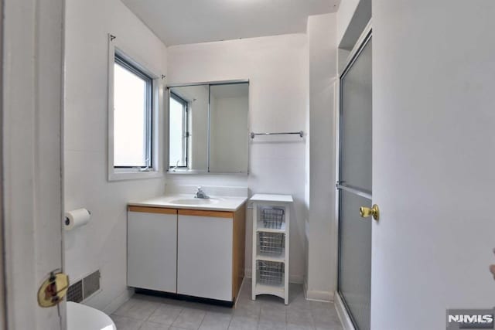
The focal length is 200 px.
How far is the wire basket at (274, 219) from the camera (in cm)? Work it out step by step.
Endpoints: (260, 217), (284, 217)
Real span: about 22.3 cm
Span in pixels = 284 - 260 = 24 px
Depth = focal length * real span / span in pixels = 200 * 22.3 / 24 = 185.8 cm
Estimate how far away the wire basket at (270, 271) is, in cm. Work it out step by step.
Endpoints: (256, 273), (284, 273)
Real span: about 26.6 cm
Span in pixels = 284 - 256 = 28 px
Depth = focal length * real span / span in pixels = 200 * 26.6 / 28 = 190.0 cm
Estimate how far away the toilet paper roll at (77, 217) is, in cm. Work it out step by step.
Endpoints: (64, 222), (90, 214)
Real span: about 16.6 cm
Span in pixels = sqrt((90 - 64)^2 + (222 - 214)^2) = 27 px
Depth = focal length * real span / span in pixels = 200 * 16.6 / 27 = 123.0 cm
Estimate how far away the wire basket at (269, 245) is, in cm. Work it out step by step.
Endpoints: (257, 243), (285, 243)
Real span: about 26.7 cm
Span in pixels = 285 - 257 = 28 px
Depth = focal length * real span / span in pixels = 200 * 26.7 / 28 = 190.7 cm
